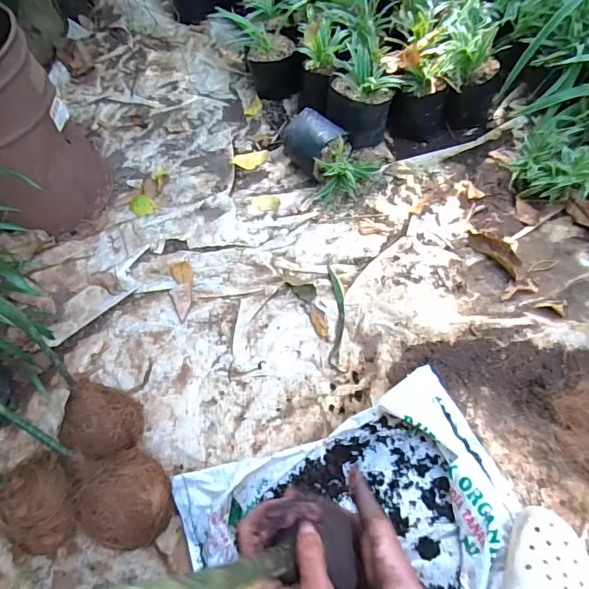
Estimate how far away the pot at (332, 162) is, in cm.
98.7
